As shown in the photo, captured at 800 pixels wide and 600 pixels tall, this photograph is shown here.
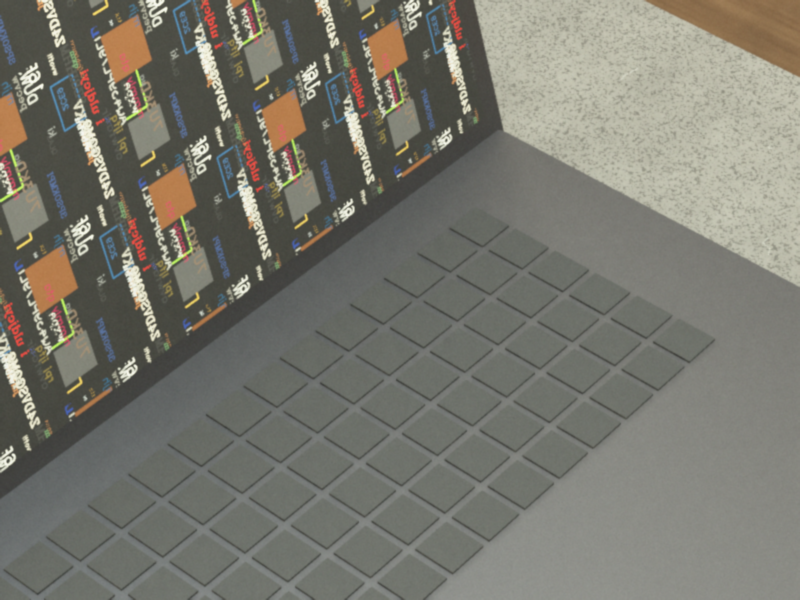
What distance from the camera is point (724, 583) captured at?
79.7 cm

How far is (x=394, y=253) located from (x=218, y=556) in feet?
0.537

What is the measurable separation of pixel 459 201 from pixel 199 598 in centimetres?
21.9

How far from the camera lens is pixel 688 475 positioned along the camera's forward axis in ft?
2.733

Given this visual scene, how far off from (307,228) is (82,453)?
0.417ft

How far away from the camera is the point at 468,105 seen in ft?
3.134

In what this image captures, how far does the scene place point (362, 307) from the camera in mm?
892

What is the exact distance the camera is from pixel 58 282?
2.688 ft

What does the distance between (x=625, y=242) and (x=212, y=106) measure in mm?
171

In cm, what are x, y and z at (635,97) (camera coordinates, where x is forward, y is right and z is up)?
(100.9, 9.7, 8.3)

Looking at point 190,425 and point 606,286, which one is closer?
point 190,425

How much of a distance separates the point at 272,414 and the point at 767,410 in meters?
0.173

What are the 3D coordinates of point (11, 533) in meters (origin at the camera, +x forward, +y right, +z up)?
(0.808, -0.128, -0.077)

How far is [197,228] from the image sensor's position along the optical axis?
861 mm

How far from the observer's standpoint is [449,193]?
0.942 m

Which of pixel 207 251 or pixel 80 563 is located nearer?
pixel 80 563

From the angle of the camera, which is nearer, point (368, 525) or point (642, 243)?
point (368, 525)

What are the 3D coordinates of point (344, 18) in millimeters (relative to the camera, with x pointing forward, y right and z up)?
(895, -20, 103)

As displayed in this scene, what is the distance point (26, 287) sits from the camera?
0.810 metres

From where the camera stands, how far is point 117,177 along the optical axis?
32.66 inches

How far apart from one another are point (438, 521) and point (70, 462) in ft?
0.418
